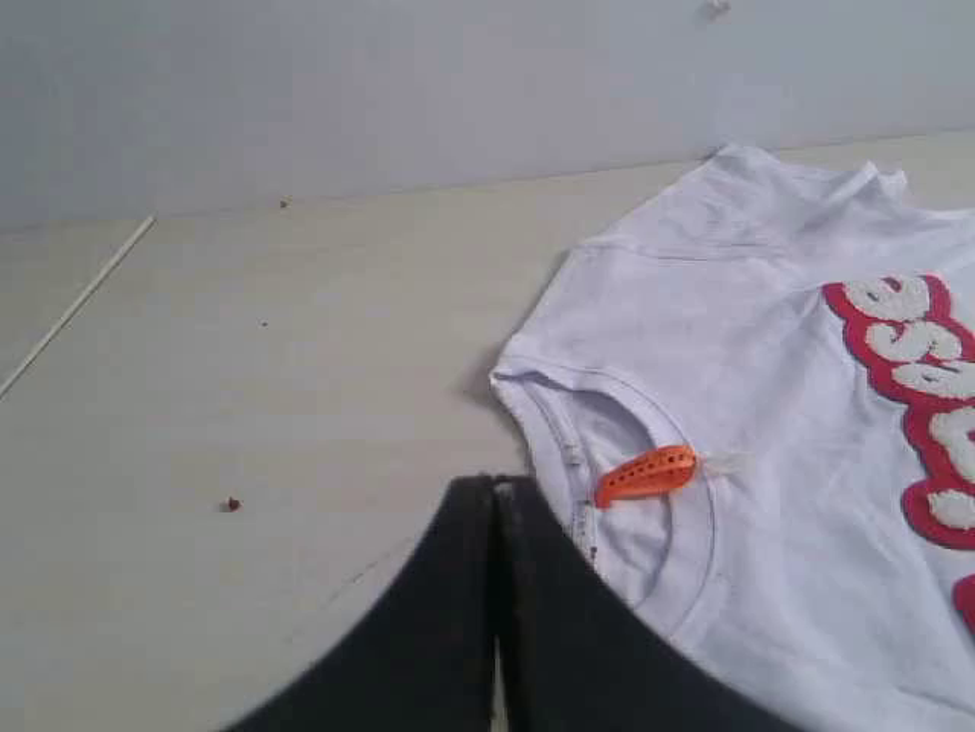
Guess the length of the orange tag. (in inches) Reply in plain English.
Roughly 2.0 inches at its longest.
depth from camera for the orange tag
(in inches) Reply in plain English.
Maybe 13.6 inches.
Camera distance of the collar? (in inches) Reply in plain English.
16.0 inches from the camera.
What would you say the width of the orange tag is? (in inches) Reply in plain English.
The orange tag: about 0.7 inches.
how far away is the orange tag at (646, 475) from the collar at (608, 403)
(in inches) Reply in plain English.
The distance is about 2.7 inches.
